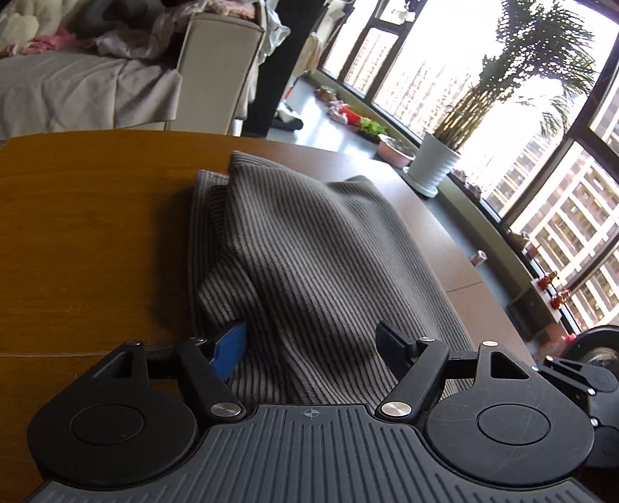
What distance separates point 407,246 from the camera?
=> 9.7 inches, roughly.
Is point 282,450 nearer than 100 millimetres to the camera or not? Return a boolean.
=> True
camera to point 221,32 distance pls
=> 25.0 inches from the camera.
